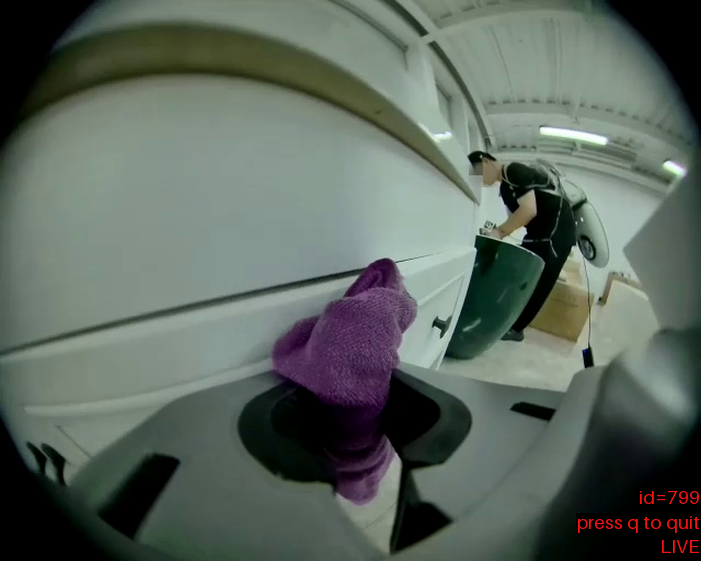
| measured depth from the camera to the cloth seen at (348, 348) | 7.1 cm. |
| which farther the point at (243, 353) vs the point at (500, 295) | The point at (500, 295). |
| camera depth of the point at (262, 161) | 5.0 cm. |
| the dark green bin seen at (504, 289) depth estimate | 47.9 cm. |
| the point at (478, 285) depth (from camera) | 50.3 cm. |
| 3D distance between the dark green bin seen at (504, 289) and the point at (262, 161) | 74.1 cm. |
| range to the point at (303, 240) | 7.2 cm. |
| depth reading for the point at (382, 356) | 7.2 cm. |
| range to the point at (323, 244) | 7.9 cm. |
